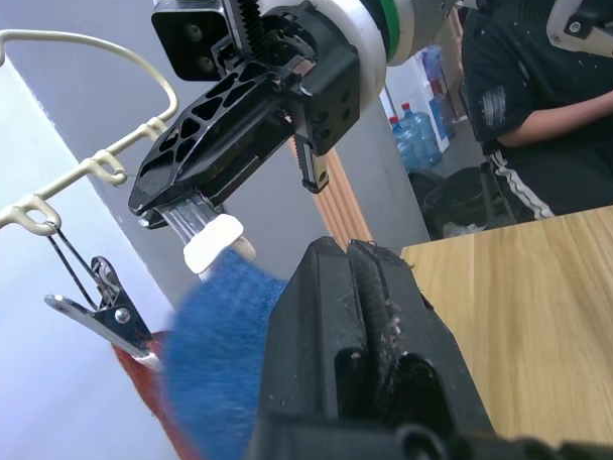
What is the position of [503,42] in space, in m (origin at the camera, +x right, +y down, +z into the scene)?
(0.448, -0.425, 0.894)

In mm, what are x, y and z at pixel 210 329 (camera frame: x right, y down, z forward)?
(-24, 25, 99)

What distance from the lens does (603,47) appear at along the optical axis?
0.597 ft

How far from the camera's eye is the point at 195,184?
0.140 m

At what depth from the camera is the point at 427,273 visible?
552mm

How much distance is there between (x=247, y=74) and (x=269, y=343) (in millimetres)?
119

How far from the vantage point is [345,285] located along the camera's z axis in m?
0.073

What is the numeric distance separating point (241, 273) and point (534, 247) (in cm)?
46.8

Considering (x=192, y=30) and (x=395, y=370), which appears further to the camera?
(x=192, y=30)

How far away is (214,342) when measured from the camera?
97 mm

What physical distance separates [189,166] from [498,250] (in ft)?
1.538

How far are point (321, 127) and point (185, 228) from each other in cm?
7.2

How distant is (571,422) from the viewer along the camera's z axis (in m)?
0.290

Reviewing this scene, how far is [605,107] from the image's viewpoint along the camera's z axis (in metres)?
0.875

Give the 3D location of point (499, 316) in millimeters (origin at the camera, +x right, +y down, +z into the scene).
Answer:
(204, 91, 419)

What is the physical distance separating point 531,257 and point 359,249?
0.455 meters

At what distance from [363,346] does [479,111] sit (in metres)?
1.024

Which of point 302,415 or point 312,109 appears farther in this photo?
point 312,109

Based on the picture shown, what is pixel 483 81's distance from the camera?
3.031 feet

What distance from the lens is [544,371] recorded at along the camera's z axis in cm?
33.4

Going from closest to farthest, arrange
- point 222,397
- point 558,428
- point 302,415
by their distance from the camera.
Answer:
point 302,415 → point 222,397 → point 558,428

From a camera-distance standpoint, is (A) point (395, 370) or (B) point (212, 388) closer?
(A) point (395, 370)

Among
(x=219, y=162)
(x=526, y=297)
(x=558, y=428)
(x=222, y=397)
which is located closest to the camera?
(x=222, y=397)
